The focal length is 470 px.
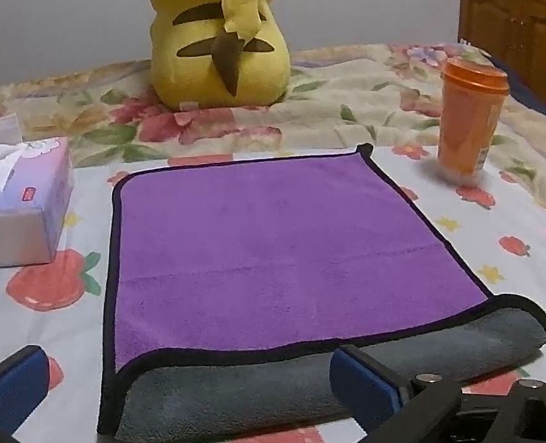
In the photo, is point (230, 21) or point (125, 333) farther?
point (230, 21)

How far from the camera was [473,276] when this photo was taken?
368 millimetres

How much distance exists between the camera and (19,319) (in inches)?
11.68

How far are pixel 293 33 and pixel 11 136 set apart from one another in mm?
1491

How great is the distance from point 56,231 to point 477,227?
15.67 inches

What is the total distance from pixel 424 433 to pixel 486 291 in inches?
12.28

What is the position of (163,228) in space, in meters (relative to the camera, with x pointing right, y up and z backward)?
(-0.095, -0.006, -0.402)

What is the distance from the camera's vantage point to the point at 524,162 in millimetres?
623

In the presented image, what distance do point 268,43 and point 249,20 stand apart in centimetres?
7.5

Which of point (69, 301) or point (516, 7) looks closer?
point (69, 301)

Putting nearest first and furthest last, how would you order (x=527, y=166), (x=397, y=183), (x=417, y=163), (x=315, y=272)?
(x=315, y=272)
(x=397, y=183)
(x=417, y=163)
(x=527, y=166)

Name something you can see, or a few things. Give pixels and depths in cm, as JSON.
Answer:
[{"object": "tissue box", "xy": [19, 216], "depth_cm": 32.9}, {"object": "towel", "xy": [269, 248], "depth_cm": 38.8}]

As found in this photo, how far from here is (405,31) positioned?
5.944ft

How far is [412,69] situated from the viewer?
992mm

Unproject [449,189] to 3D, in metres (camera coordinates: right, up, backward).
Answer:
(0.201, 0.037, -0.506)

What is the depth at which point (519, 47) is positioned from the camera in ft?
4.981

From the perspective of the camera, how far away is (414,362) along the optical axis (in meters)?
0.269

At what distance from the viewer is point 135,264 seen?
35.6 centimetres
